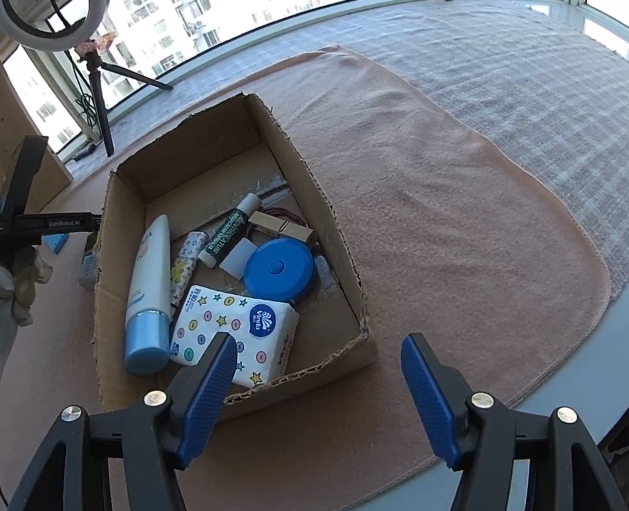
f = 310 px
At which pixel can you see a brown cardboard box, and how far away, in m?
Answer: 108,230, 0.225 m
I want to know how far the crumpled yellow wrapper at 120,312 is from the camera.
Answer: Not found.
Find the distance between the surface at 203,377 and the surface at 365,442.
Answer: 0.120 m.
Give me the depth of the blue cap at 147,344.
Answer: 0.166 m.
